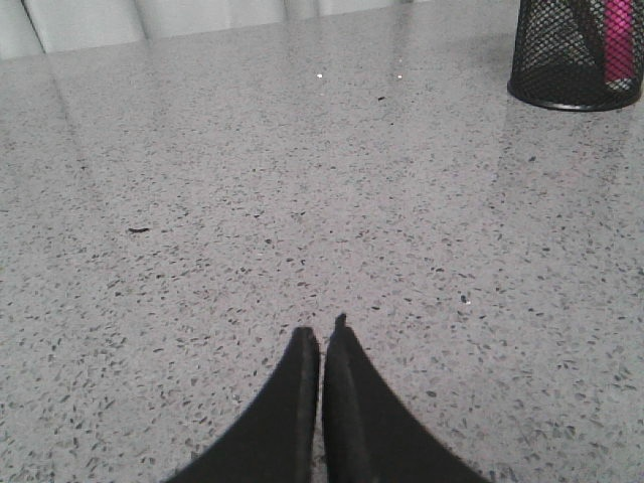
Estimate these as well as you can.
The depth of point 528,342 is 6.7 inches.
Of point 512,467 and point 366,168, the shallower in depth is point 512,467.
Along the camera's viewing axis, point 164,294 is 8.1 inches out.
Point 403,371 sits 6.5 inches from the camera.
In this image, the depth of point 539,149 is roughly 10.9 inches.
From the look of it, point 455,337 is 6.9 inches from the camera.
The distance of point 528,342 from point 455,337 is about 0.9 inches.
